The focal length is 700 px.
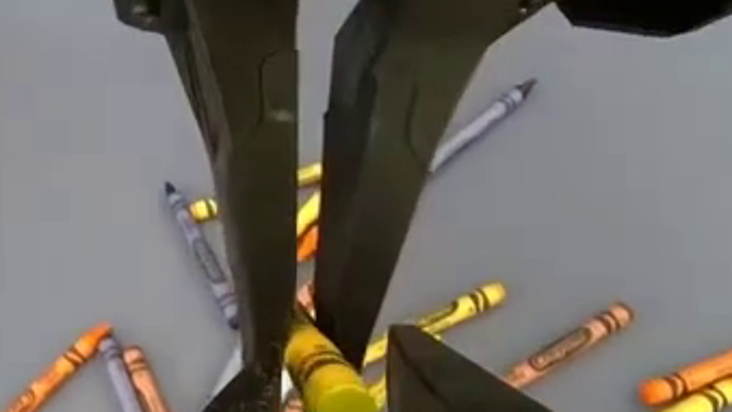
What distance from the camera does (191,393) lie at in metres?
0.291

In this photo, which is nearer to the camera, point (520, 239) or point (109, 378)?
point (109, 378)

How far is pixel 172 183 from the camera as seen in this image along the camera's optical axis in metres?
0.356

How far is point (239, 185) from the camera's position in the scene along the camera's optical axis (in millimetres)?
110

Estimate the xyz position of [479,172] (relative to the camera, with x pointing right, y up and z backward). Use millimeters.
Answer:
(52, 16, -350)

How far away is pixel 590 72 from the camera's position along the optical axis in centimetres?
38.2

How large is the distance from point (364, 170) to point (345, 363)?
31mm

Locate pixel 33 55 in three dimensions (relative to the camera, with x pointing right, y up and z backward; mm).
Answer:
(-209, 95, -418)

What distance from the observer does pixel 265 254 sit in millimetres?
112

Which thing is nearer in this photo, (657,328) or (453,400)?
(453,400)

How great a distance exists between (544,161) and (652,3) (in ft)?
0.594

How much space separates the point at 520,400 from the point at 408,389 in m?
0.015

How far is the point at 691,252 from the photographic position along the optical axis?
321mm

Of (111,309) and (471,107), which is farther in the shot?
(471,107)

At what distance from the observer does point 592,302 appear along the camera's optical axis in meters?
0.310

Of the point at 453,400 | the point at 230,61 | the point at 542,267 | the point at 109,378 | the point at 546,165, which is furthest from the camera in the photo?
the point at 546,165

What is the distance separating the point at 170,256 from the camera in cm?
33.1

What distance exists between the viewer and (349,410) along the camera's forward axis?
102 millimetres

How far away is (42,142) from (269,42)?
0.316 meters

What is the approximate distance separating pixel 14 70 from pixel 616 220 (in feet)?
1.145

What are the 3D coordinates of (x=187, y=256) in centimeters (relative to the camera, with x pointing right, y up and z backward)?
(-8.7, -2.5, -33.1)

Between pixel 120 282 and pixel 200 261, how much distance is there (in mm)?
41

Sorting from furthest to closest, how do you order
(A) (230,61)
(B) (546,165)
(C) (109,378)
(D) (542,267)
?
1. (B) (546,165)
2. (D) (542,267)
3. (C) (109,378)
4. (A) (230,61)
